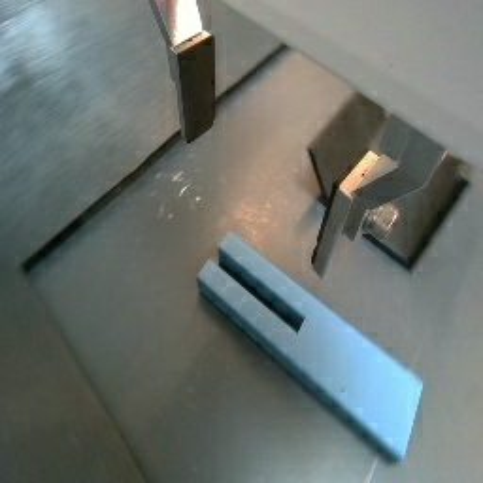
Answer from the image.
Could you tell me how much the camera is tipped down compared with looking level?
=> 53 deg.
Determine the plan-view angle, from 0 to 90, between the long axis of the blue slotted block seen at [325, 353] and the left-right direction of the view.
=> 36 deg.
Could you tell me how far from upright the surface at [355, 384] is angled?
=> 90 deg.
